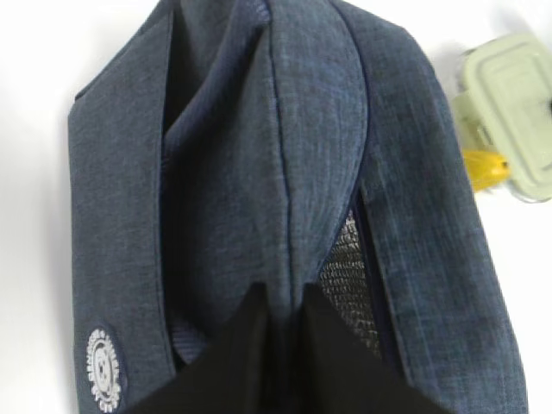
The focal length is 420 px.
The scene depth at the surface at (524, 223) is 40 centimetres.
Comparing the surface at (44, 297) and the surface at (454, 34), the smaller distance from the camera belongs to the surface at (44, 297).
From the viewpoint of this photo, the surface at (266, 323) is 10 centimetres away.
Weighing the surface at (542, 257) against the surface at (114, 272) for camera distance, the nearer is the surface at (114, 272).
The depth of the surface at (287, 24) is 12 centimetres.
Measured point to point, the surface at (287, 24) and the surface at (266, 323) are 8 centimetres apart.
